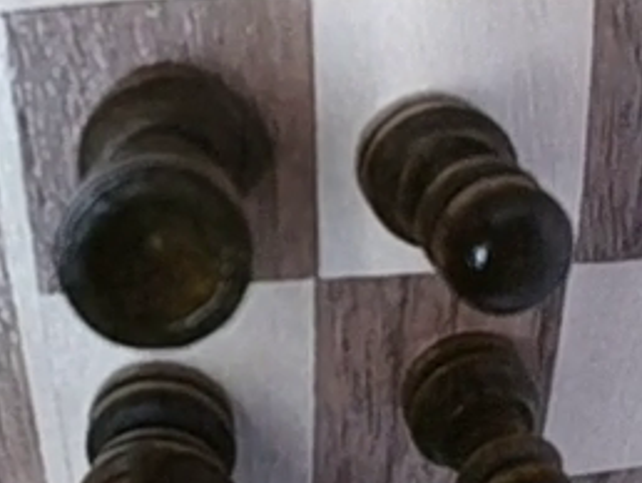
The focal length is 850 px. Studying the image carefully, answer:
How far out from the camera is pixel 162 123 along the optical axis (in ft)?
0.234

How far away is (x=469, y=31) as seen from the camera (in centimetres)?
8.3

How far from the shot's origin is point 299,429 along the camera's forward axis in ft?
0.321

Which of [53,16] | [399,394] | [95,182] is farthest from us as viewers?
[399,394]

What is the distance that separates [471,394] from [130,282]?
0.152ft

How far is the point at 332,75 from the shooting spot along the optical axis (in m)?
0.083

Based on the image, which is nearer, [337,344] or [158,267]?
[158,267]

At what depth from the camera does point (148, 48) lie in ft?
0.260

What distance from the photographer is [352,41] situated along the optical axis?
0.269 ft

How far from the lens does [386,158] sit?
0.081 meters

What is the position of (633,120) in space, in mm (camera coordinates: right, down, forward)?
(35, -13, 89)

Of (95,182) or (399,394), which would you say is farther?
(399,394)

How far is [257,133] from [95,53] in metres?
0.018

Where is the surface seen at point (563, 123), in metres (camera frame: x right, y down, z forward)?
(0.026, -0.013, 0.088)

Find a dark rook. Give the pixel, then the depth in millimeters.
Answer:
[155, 220], 54 millimeters

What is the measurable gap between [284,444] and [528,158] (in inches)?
1.70

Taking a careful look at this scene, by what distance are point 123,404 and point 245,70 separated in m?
0.037

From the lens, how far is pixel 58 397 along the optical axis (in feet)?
0.301
